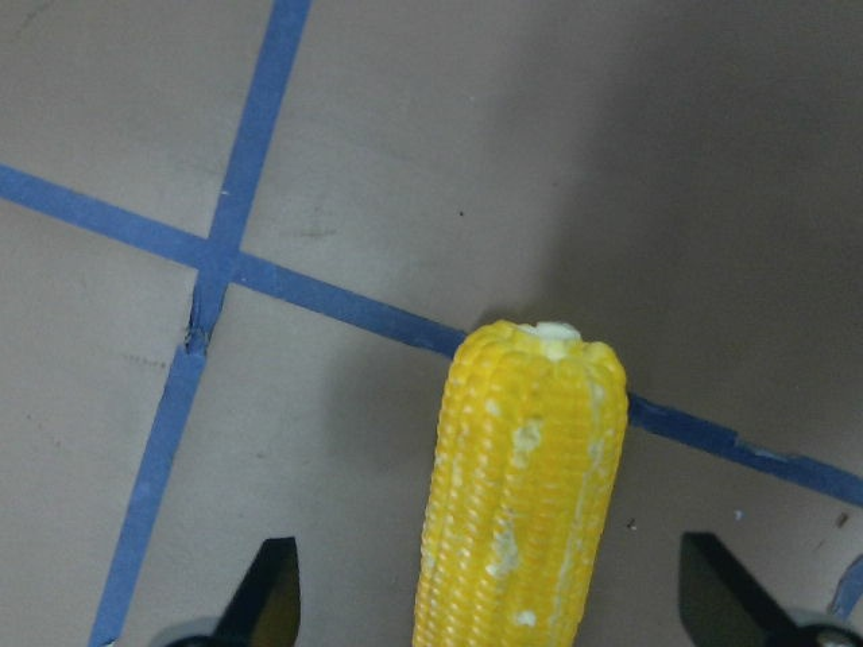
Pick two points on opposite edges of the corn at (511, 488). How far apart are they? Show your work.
Real size ≈ 5.0 cm
Opposite edges: (431, 477), (610, 503)
Apparent size = √((610 - 431)² + (503 - 477)²) = 181 px
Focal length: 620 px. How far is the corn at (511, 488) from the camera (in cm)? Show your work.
Depth = focal length · real size / apparent size = 620 · 5.0 / 181 = 17.1 cm
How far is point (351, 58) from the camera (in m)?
0.183
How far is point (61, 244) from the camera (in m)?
0.195
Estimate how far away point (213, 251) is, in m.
0.195
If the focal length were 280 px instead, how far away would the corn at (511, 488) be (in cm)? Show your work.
Depth = focal length · real size / apparent size = 280 · 5.0 / 181 = 7.7 cm
